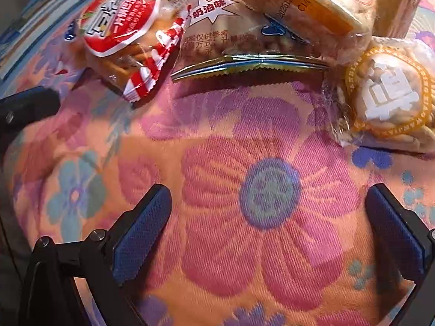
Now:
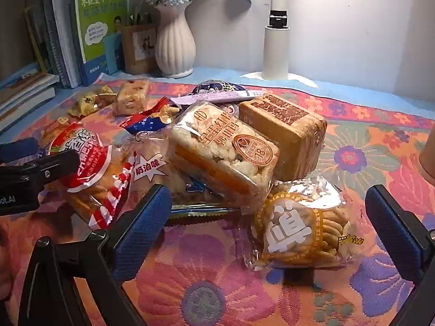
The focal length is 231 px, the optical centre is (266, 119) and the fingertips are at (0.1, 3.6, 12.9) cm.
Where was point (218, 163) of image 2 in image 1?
out of view
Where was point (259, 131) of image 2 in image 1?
out of view
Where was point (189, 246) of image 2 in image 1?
[255, 112]
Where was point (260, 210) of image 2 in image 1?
[354, 65]
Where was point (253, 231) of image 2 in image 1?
[341, 95]
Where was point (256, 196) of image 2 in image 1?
[359, 39]
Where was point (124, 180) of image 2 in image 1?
[175, 35]
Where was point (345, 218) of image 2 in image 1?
out of view
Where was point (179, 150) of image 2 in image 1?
out of view
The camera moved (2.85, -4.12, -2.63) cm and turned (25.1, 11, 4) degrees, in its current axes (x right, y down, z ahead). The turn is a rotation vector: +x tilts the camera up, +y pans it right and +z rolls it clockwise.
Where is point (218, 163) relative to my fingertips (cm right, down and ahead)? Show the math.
In image 1: out of view, so can't triangulate
Estimated depth: about 14.0 cm
Right of the camera = (x - centre x) * depth / focal length = (218 - 266) * 14.0 / 231 = -2.9 cm
Down from the camera = (y - centre y) * depth / focal length = (163 - 119) * 14.0 / 231 = 2.7 cm
From the fingertips = (right, down, depth) - fingertips = (-2.9, 2.7, 14.0) - (0.1, 3.6, 12.9) = (-3.0, -0.9, 1.1) cm
Between the fingers? maybe
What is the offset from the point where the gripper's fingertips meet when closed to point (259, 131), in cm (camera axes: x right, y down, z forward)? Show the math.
In image 1: out of view, so can't triangulate
Estimated depth: about 19.5 cm
Right of the camera = (x - centre x) * depth / focal length = (259 - 266) * 19.5 / 231 = -0.6 cm
Down from the camera = (y - centre y) * depth / focal length = (131 - 119) * 19.5 / 231 = 1.0 cm
From the fingertips = (right, down, depth) - fingertips = (-0.6, 1.0, 19.5) - (0.1, 3.6, 12.9) = (-0.7, -2.6, 6.6) cm
Between the fingers? no
